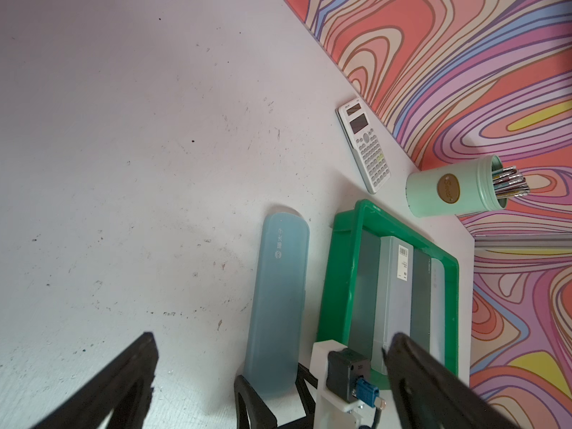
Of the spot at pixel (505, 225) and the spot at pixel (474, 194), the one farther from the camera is the spot at pixel (505, 225).
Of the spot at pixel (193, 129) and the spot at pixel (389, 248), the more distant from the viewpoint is the spot at pixel (389, 248).
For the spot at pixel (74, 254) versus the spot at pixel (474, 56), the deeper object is the spot at pixel (474, 56).
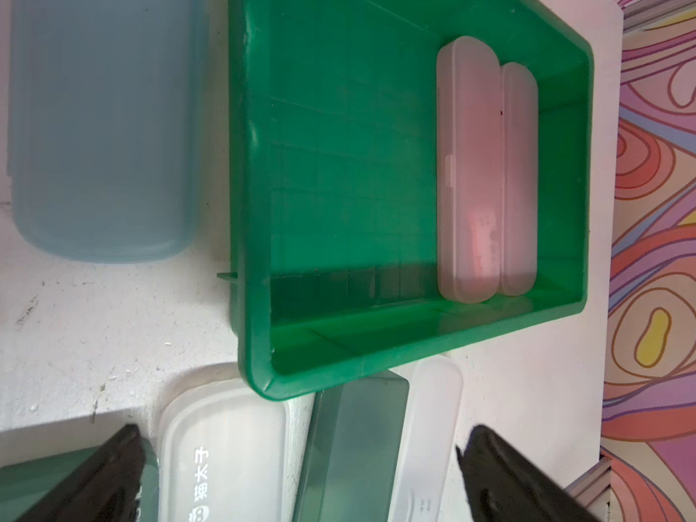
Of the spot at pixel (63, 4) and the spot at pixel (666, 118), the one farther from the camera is the spot at pixel (666, 118).
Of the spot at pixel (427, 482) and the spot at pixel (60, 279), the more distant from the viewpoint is the spot at pixel (427, 482).
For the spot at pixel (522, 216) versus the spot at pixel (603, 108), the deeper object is the spot at pixel (603, 108).
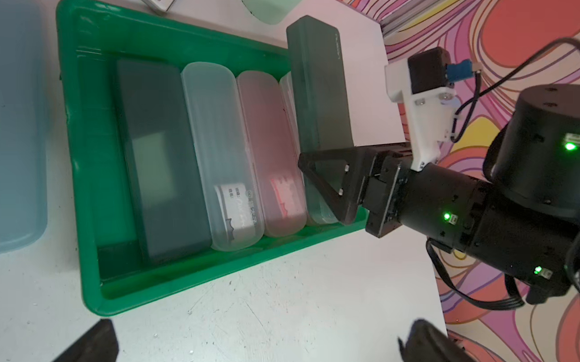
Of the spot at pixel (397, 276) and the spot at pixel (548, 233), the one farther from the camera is the spot at pixel (397, 276).
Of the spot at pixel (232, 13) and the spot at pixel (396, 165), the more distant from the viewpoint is the spot at pixel (232, 13).
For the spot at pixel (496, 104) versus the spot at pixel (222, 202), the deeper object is the spot at pixel (496, 104).
